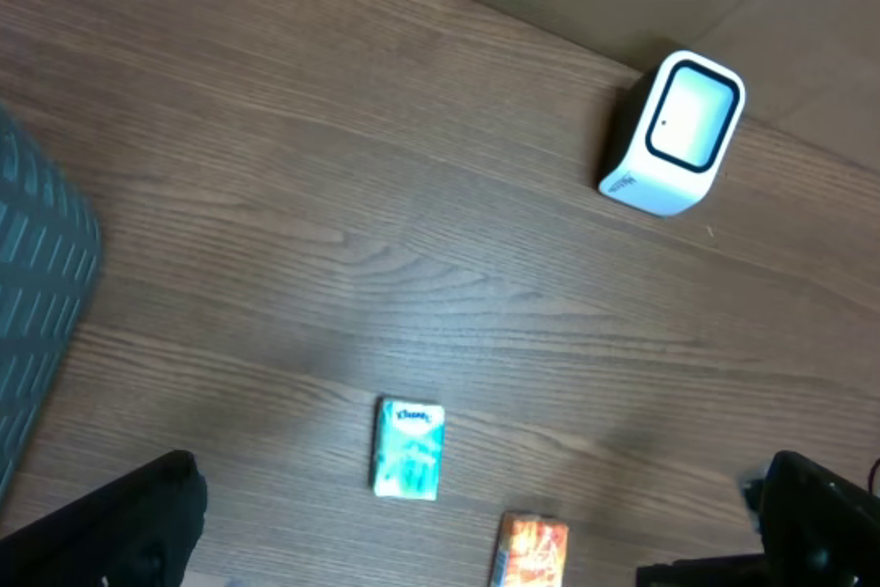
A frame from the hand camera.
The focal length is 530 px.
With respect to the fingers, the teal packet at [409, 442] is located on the left.
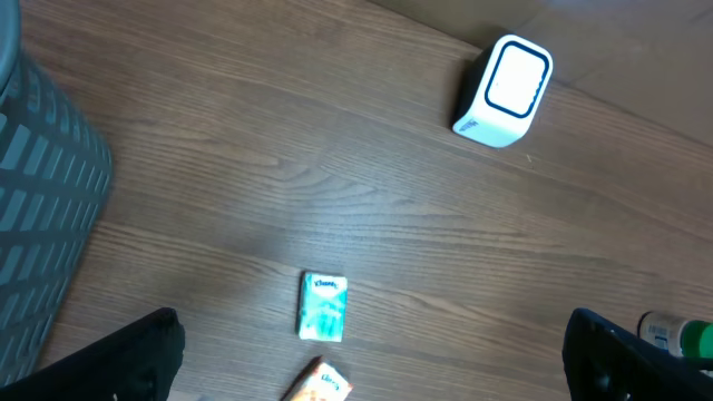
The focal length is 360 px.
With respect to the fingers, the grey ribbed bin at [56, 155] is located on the left.
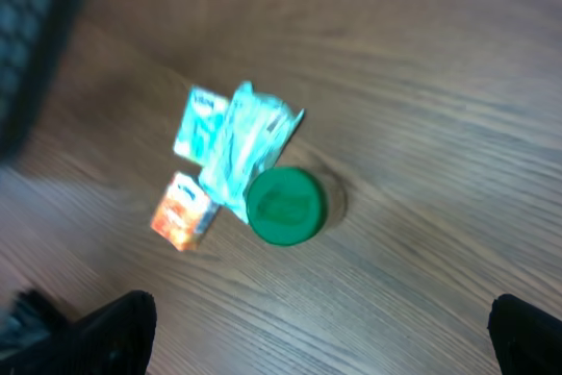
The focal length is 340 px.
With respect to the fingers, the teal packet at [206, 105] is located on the left.
